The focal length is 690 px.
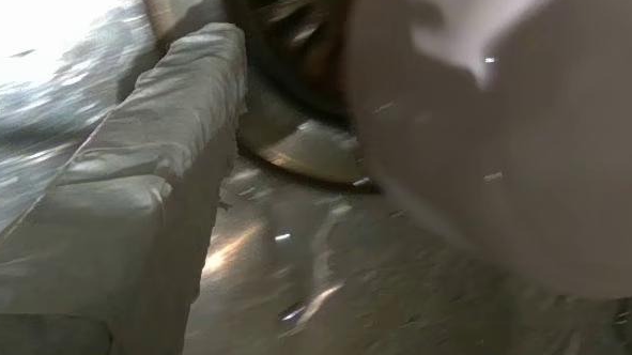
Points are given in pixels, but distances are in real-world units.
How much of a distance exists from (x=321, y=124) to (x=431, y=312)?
0.227 feet

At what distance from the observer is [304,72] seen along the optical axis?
0.571 ft

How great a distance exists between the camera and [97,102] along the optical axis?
16.8cm

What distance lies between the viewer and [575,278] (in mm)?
151

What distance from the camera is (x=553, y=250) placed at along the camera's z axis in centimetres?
14.7

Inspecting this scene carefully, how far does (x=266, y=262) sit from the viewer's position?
0.623ft

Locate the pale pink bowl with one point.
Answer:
(585,66)

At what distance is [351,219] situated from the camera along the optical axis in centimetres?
19.1

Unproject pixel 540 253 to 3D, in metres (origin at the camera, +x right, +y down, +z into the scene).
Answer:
(0.049, 0.017, 0.147)

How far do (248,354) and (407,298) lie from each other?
47 mm

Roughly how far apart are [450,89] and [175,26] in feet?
0.222

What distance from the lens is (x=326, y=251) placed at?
193mm

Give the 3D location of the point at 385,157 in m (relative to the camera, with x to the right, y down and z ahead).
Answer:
(0.017, -0.005, 0.168)

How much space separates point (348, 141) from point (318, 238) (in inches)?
1.11

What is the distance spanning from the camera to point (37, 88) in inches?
6.41
